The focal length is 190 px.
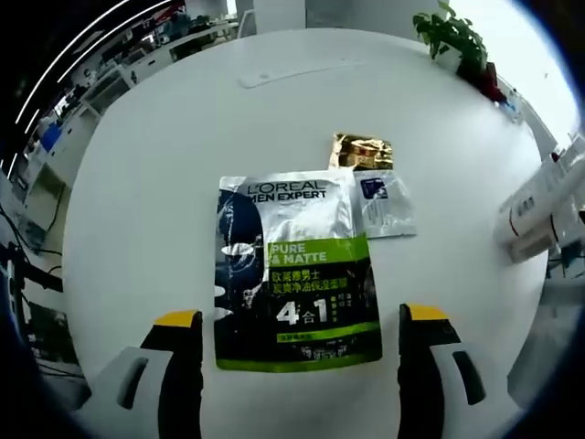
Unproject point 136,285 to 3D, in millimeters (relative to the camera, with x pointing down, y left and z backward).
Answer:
(63, 151, -128)

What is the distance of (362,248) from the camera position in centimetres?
13.8

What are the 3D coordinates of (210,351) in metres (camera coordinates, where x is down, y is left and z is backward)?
(0.098, 0.063, -0.109)

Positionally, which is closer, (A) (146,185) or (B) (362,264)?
(B) (362,264)

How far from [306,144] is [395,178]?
0.095 metres

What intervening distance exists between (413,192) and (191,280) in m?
0.212

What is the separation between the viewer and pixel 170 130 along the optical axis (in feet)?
0.724

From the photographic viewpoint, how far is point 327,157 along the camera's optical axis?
179 mm

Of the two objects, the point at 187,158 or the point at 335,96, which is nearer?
the point at 187,158

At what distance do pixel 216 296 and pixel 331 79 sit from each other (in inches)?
13.65

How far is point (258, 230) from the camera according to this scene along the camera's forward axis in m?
0.145

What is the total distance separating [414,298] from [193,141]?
11.14 inches

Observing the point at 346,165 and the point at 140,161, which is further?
the point at 140,161

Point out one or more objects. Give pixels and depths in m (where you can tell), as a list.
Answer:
- gold foil packet (361, 150): 0.180 m
- small clear sample packet (383, 203)
- white worktop (164, 165): 0.188 m

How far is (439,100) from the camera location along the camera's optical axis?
25.9 centimetres

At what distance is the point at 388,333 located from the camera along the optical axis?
0.365 ft

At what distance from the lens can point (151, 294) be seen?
4.96 inches

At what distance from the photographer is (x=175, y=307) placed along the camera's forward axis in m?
0.122
